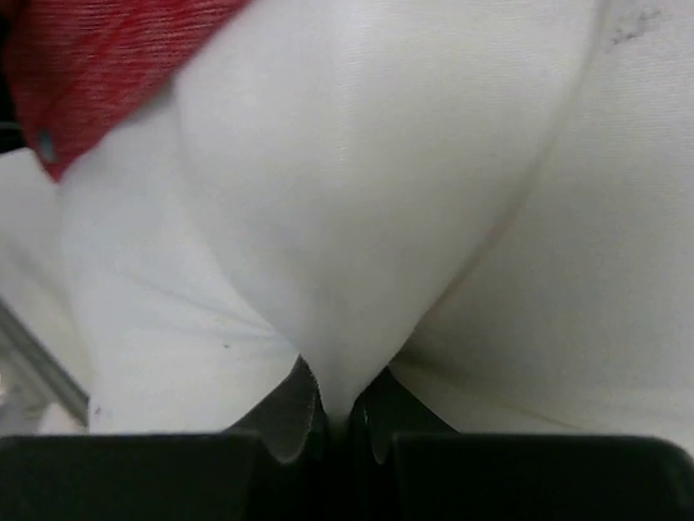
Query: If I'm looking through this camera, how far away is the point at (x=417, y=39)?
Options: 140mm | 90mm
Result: 140mm
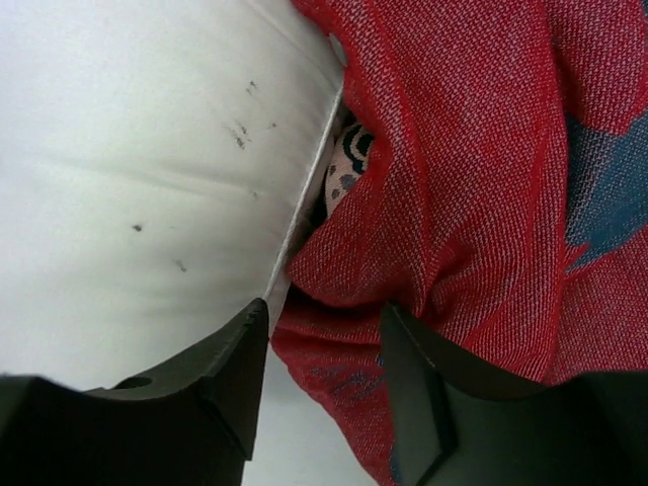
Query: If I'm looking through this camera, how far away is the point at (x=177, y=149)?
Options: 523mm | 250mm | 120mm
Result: 120mm
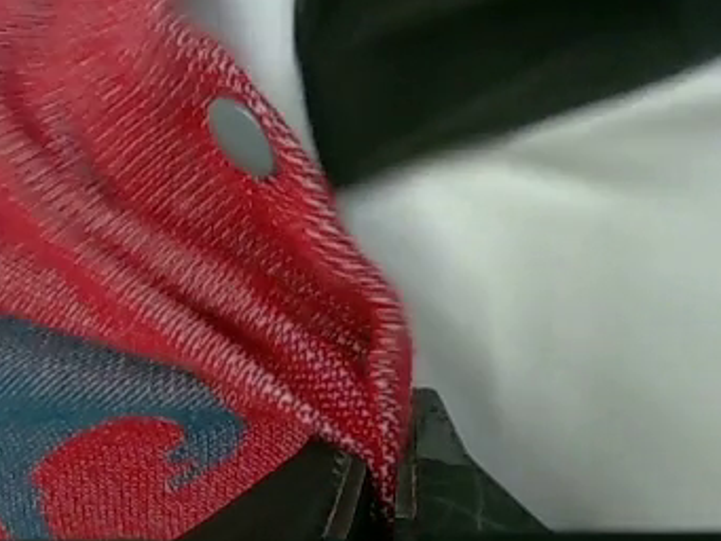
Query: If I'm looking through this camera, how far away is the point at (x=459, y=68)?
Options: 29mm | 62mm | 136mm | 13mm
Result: 136mm
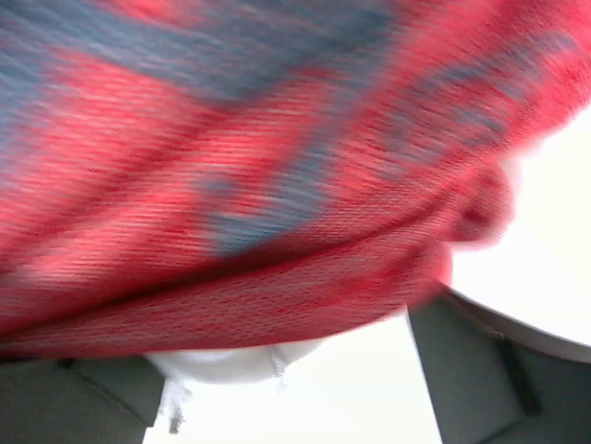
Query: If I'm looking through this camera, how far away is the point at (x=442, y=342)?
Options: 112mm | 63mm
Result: 112mm
